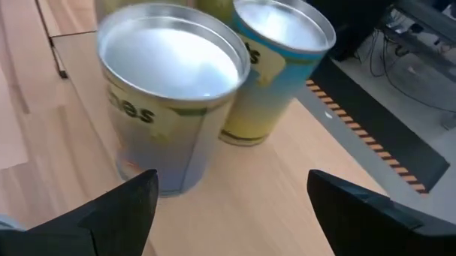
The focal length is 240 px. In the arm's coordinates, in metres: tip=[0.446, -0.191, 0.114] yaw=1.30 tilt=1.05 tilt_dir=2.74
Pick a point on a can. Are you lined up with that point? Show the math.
Can: at (286, 32)
Where the gripper would land if it went straight down: (205, 229)
Offset right in the picture: about 0.028 m
Offset up in the picture: about 0.086 m
Picture right, in the arm's axes = (cos(yaw), sin(yaw)) = (cos(1.30), sin(1.30)) = (0.267, 0.964)
Picture up, in the arm's axes = (-sin(yaw), cos(yaw)) = (-0.964, 0.267)
Move = offset right * picture right + offset up * picture up = 0.028 * (0.267, 0.964) + 0.086 * (-0.964, 0.267) = (-0.075, 0.050) m
Goal = tip + move = (0.446, -0.191) + (-0.075, 0.050) = (0.371, -0.141) m
Length of the move = sqrt((-0.075)^2 + 0.050^2) = 0.090 m
Lined up (within 0.02 m)? 0.090 >= 0.02, so no
